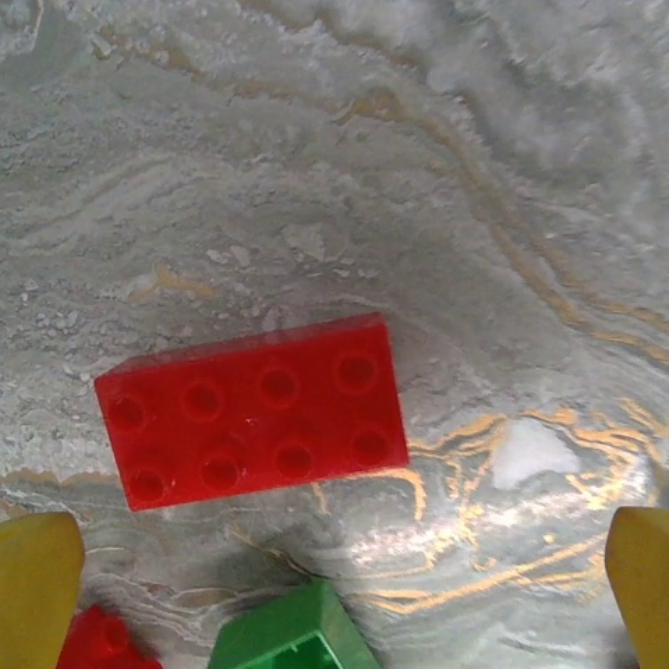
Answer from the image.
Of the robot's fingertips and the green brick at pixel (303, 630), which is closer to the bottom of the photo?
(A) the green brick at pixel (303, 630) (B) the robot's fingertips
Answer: (A)
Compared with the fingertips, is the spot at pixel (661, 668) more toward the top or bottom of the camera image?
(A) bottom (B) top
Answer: (A)
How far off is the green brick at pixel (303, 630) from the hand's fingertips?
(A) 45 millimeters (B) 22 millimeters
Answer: (A)
